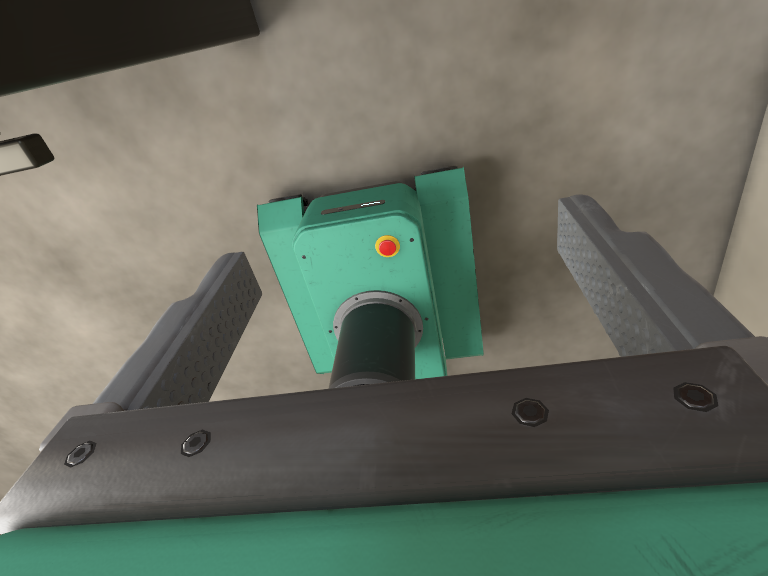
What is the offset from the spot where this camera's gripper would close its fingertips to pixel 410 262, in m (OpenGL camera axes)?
(0.048, 0.037, -0.678)

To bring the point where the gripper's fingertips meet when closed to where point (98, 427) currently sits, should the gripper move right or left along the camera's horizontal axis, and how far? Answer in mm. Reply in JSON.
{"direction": "left", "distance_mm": 54}

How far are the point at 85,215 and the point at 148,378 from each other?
3.997 ft

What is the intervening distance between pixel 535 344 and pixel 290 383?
78.7cm

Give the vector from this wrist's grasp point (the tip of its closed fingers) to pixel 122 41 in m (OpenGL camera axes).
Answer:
(-0.272, 0.238, -0.277)

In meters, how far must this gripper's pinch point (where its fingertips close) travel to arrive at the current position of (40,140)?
0.30

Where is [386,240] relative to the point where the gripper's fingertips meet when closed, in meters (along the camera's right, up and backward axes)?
(0.000, 0.076, -0.644)

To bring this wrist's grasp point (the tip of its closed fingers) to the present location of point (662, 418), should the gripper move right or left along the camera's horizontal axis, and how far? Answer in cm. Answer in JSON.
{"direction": "right", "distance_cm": 3.0}

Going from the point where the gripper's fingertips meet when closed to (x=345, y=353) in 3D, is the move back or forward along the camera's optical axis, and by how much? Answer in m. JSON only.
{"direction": "forward", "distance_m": 0.615}

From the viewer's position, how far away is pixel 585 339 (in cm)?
122.5

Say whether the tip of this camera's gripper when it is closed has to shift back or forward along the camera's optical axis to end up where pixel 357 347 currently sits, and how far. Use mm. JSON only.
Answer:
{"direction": "forward", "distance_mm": 610}

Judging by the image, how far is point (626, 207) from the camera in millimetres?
993

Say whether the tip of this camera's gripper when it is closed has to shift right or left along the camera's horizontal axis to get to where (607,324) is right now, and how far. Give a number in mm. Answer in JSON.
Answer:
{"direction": "right", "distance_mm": 53}

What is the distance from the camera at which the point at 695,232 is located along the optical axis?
1.02 m

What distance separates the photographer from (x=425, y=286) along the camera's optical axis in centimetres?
86.0

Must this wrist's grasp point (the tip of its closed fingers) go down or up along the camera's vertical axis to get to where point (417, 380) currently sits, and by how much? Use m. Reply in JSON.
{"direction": "down", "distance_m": 0.028}

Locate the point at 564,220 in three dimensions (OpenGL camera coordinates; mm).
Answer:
(58, 22, -134)

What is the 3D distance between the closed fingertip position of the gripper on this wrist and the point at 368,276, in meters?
0.70

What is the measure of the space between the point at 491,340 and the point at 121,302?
1.09 meters

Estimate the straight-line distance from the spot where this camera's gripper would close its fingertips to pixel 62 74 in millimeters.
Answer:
378
